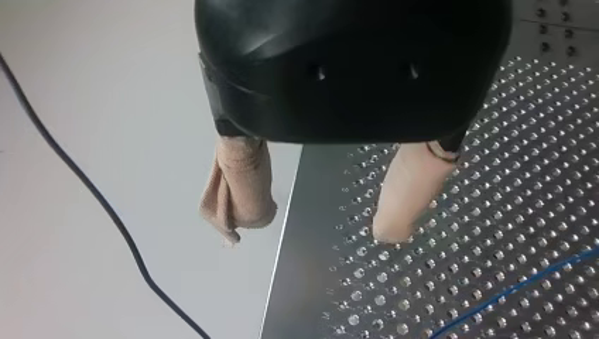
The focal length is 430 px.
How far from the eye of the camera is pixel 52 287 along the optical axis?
36.4 cm

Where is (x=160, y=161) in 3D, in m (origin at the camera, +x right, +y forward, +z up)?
(-0.142, 0.425, 0.021)

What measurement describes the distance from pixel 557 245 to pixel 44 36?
59.4 cm

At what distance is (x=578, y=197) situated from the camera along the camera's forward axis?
0.42 m

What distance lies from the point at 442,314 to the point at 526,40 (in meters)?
0.36

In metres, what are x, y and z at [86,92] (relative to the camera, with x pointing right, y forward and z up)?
(-0.234, 0.464, 0.097)

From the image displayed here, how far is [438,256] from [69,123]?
0.39 meters

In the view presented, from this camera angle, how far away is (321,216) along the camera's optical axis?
40.0 centimetres

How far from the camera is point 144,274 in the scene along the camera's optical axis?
0.34 meters

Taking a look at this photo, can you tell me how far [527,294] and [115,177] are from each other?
1.280 feet

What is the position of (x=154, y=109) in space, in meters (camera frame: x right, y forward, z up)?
(-0.158, 0.455, 0.078)

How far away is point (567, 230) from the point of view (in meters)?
0.40

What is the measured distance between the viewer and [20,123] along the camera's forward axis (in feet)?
1.46

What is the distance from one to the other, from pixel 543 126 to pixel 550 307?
194 mm

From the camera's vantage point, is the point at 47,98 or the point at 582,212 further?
the point at 47,98

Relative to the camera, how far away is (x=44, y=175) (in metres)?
0.41

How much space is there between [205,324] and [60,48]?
0.37m

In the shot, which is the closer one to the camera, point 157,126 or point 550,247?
point 550,247

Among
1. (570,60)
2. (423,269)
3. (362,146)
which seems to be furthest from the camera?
(570,60)

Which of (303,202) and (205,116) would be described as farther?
(205,116)

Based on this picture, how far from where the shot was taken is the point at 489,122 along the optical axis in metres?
0.46

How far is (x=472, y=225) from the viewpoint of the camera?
399 millimetres

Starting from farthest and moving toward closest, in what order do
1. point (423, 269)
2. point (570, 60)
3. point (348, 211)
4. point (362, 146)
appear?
point (570, 60)
point (362, 146)
point (348, 211)
point (423, 269)
